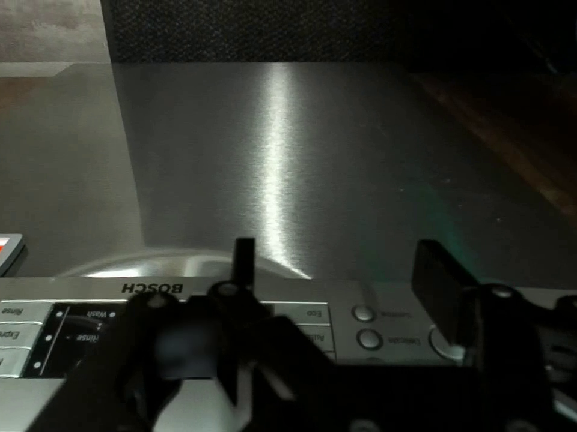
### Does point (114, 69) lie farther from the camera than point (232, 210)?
yes

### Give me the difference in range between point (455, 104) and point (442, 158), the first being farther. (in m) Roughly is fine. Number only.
0.19

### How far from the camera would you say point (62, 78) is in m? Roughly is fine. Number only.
0.72

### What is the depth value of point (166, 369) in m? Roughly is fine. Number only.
0.11

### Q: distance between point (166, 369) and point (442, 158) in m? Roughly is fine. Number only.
0.40

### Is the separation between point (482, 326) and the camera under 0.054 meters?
no

